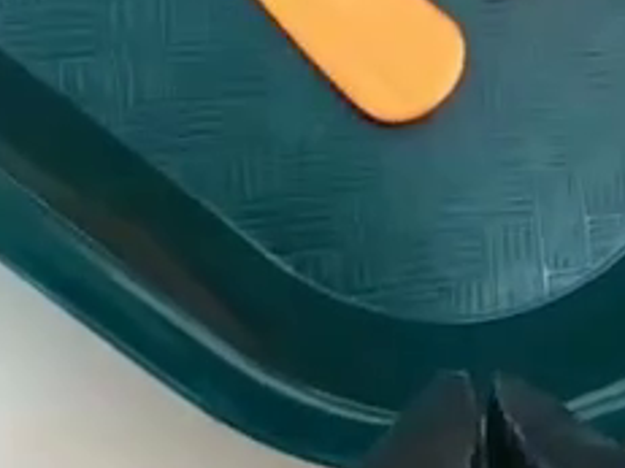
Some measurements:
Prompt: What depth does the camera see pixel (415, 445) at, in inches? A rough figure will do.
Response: 3 in

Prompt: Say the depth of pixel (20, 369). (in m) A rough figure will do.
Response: 0.15 m

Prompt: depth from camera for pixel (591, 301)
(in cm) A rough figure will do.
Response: 14 cm

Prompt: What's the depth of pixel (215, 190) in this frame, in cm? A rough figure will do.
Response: 14 cm

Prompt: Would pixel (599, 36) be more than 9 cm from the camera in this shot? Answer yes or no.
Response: yes

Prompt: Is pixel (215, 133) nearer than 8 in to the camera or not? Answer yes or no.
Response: yes

